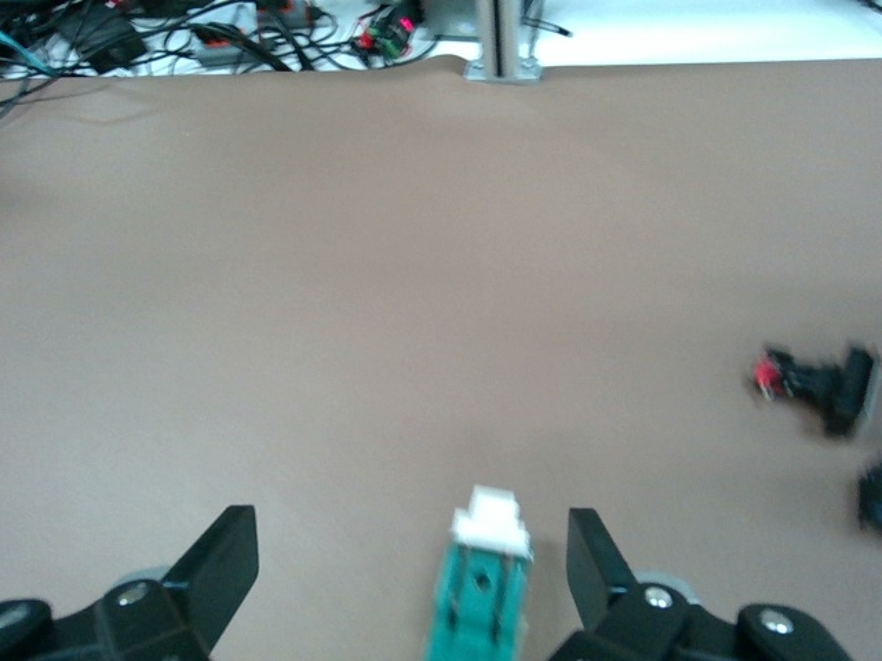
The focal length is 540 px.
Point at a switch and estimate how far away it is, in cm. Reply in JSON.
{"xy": [483, 598], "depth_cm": 26.2}
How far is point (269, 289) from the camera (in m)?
0.461
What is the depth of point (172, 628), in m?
0.091
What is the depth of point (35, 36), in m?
0.788
